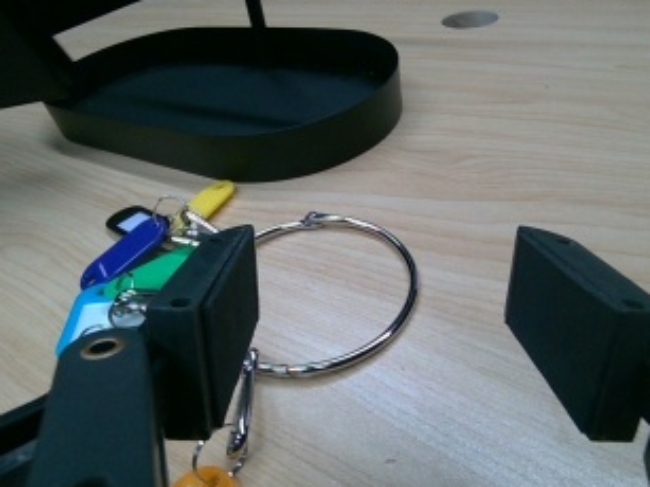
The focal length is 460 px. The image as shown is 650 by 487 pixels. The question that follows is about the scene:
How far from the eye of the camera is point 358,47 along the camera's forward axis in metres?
0.334

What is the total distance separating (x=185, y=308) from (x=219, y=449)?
0.312 feet

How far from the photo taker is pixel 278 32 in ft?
1.204

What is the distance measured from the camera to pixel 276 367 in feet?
0.527

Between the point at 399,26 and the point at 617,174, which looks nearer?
the point at 617,174

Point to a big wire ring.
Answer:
(409, 276)

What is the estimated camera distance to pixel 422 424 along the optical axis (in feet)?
0.458

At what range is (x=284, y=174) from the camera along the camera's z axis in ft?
0.830

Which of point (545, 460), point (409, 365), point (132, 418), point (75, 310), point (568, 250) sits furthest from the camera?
point (75, 310)

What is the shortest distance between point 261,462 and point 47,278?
151 millimetres

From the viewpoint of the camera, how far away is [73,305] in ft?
0.634

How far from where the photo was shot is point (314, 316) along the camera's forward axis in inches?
7.05

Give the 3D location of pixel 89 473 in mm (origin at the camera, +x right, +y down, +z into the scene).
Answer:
(-24, 23, 47)

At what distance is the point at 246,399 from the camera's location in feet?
0.502

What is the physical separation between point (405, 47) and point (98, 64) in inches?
10.60

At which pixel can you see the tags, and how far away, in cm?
(125, 250), 21.7 cm

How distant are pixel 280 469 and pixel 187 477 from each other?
2.7 centimetres

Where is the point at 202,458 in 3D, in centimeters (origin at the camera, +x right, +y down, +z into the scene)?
(-3.8, 6.7, 14.5)

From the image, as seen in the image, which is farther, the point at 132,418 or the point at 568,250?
the point at 568,250
